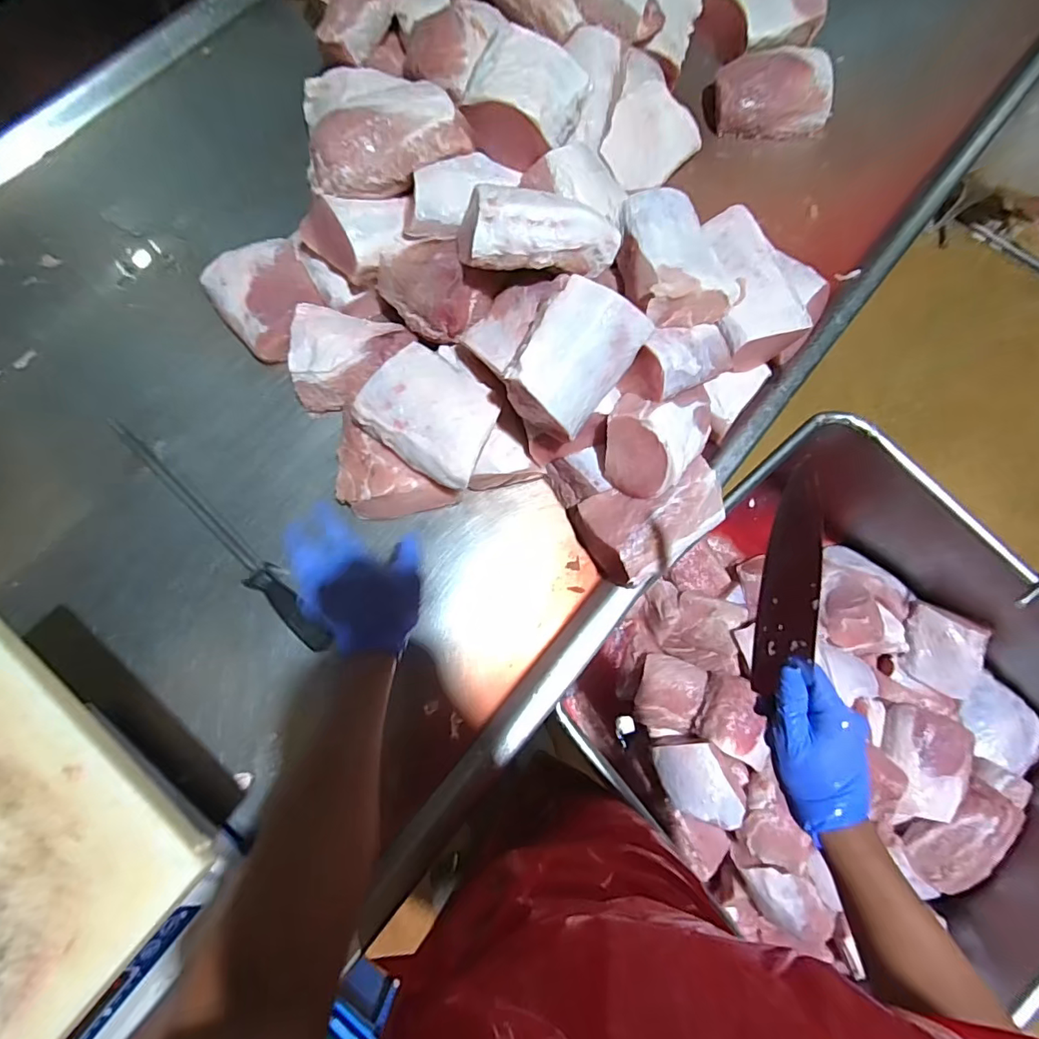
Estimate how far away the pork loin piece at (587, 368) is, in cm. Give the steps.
Opposite edges: (617, 292), (525, 423)
True size ≈ 16.8 cm
Apparent size = √((617 - 525)² + (423 - 292)²) = 160 px
Focal length ≈ 520 px
Distance = focal length × true size / apparent size = 520 × 16.8 / 160 = 54.6 cm
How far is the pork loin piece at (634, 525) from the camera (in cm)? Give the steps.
Opposite edges: (588, 553), (720, 487)
True size ≈ 17.0 cm
Apparent size = √((720 - 588)² + (553 - 487)²) = 148 px
Distance = focal length × true size / apparent size = 520 × 17.0 / 148 = 59.7 cm
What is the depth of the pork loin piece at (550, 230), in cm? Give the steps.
Opposite edges: (462, 224), (620, 240)
True size ≈ 16.7 cm
Apparent size = √((620 - 462)² + (240 - 224)²) = 159 px
Distance = focal length × true size / apparent size = 520 × 16.7 / 159 = 54.6 cm
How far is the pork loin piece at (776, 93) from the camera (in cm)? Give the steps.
Opposite edges: (703, 94), (833, 94)
True size ≈ 20.1 cm
Apparent size = 833 - 703 = 130 px
Distance = focal length × true size / apparent size = 520 × 20.1 / 130 = 80.4 cm
